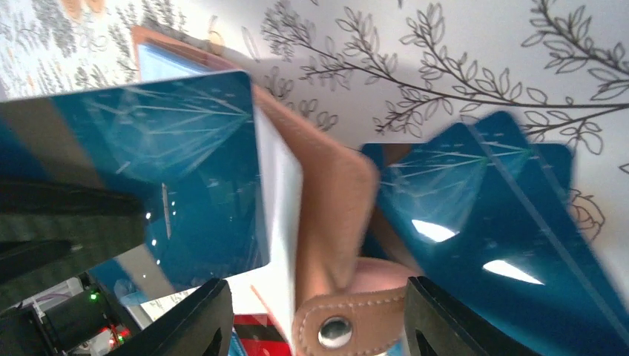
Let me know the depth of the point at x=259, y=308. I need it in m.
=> roughly 0.179m
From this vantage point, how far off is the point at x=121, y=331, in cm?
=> roughly 43.4cm
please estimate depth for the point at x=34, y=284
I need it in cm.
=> roughly 7.5cm
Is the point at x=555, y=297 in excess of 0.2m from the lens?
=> no
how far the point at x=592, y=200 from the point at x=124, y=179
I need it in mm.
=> roughly 106mm
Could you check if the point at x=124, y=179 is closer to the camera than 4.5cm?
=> no
